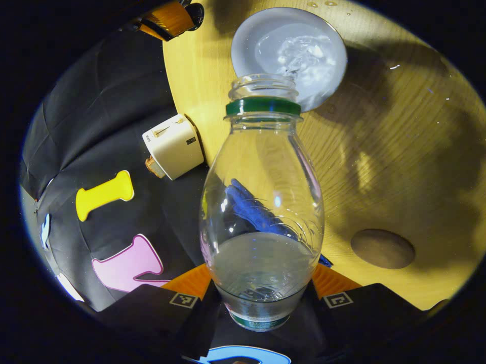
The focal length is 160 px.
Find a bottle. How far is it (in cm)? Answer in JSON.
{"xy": [262, 213], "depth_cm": 6.7}
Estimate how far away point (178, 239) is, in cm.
43.8
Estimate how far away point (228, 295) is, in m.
0.074
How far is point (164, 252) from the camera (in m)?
0.399
